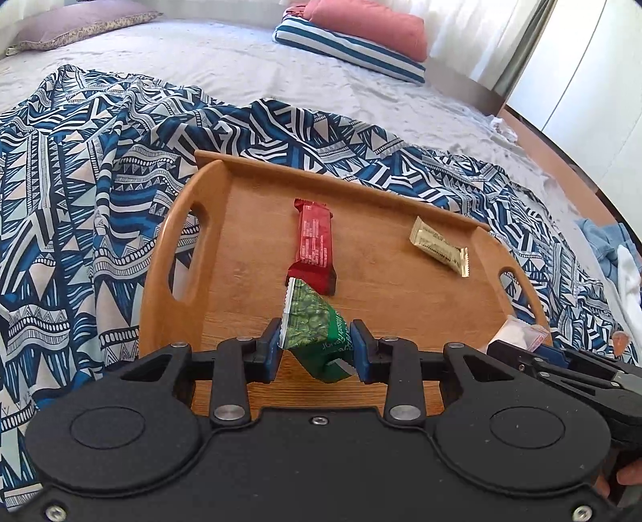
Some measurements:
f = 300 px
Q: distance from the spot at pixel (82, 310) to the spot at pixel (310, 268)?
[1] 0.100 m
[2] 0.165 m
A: [2]
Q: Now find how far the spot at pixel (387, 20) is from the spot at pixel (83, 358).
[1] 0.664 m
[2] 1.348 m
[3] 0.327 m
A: [2]
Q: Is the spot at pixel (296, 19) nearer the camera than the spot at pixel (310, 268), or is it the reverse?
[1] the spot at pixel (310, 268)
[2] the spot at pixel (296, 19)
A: [1]
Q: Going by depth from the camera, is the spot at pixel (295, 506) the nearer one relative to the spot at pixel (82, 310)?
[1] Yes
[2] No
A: [1]
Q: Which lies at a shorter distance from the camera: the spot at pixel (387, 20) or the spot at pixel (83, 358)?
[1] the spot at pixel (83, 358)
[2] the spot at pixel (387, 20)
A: [1]
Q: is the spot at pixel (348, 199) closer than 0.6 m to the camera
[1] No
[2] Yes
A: [2]
